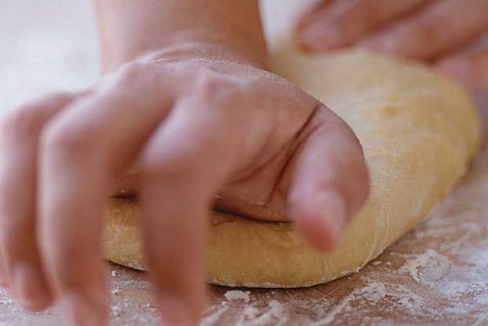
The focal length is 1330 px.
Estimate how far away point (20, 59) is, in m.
0.730
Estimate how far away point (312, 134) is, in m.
0.442
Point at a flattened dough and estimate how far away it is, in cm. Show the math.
Position in the image: (396, 151)
Opposite edges: (130, 265), (463, 91)
Size in pixels = √((463 - 130)² + (265 - 91)²) = 376 px
Actual size ≈ 15.5 cm
Distance from the camera = focal length × actual size / size in pixels = 1330 × 15.5 / 376 = 54.8 cm
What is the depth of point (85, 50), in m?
0.743
